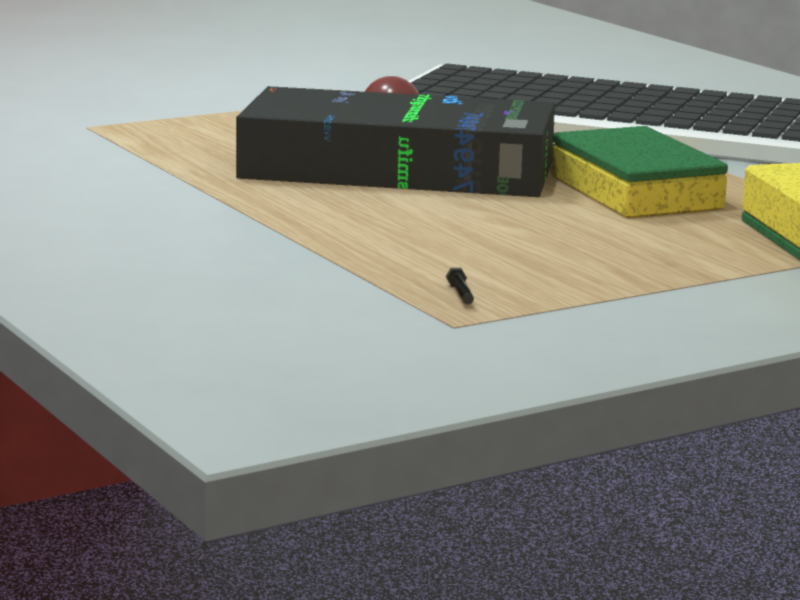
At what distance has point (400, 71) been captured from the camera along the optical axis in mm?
1554

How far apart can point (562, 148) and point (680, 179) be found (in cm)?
9.2

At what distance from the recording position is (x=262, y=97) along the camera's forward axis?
1.282 m

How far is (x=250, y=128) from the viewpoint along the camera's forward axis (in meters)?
1.235

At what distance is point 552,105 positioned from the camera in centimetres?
127.9

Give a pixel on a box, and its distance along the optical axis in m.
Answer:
(396, 141), 1.223 m

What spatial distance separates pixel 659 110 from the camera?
137.0cm

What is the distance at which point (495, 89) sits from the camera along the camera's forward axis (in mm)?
1420

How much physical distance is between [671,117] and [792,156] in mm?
97

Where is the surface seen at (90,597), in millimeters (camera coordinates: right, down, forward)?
(-360, 346, 2420)

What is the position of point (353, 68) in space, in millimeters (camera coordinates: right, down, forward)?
(-35, -174, 1560)

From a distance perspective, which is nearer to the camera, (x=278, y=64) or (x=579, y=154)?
(x=579, y=154)

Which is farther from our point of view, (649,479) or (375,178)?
(649,479)

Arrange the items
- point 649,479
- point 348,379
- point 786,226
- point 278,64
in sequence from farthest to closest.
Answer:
point 649,479, point 278,64, point 786,226, point 348,379

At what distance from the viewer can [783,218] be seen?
112.6 cm

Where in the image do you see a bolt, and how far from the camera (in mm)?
[460, 284], 1035 mm

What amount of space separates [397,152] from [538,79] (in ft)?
0.846

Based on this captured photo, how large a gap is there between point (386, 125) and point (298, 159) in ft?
0.189

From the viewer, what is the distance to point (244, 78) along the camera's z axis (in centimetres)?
151.8
